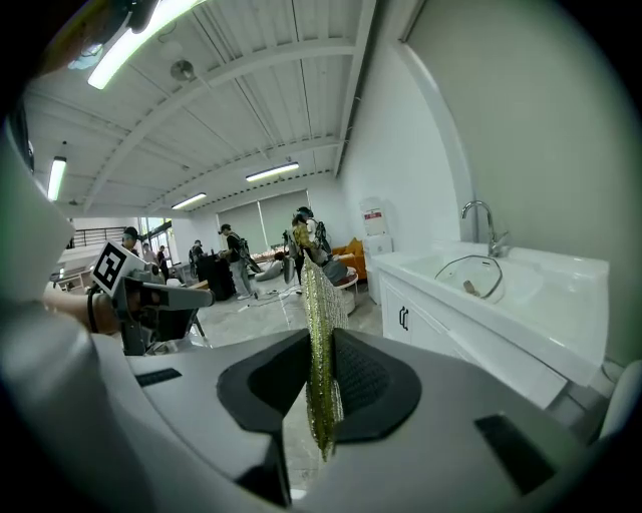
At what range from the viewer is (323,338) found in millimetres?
96

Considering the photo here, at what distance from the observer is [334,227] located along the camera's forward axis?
4257 millimetres

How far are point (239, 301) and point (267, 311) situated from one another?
1013 millimetres

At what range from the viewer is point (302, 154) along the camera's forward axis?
319.3cm

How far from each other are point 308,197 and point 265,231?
62.79 inches

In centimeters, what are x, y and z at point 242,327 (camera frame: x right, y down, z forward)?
(-113.0, 102.2, 189.7)

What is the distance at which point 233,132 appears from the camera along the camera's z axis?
1896 millimetres

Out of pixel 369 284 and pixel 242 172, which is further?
pixel 242 172

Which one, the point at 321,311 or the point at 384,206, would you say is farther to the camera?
the point at 384,206

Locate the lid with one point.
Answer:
[473, 276]

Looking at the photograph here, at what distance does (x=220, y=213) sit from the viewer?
4.140 m

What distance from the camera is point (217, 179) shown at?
318.9 centimetres

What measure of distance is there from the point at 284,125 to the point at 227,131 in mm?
953

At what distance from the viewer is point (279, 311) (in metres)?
2.257

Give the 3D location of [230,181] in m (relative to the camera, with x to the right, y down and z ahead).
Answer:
(-2.482, -1.986, 3.522)

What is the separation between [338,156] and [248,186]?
2703mm

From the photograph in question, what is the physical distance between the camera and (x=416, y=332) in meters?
0.571

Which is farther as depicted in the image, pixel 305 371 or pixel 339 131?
pixel 339 131
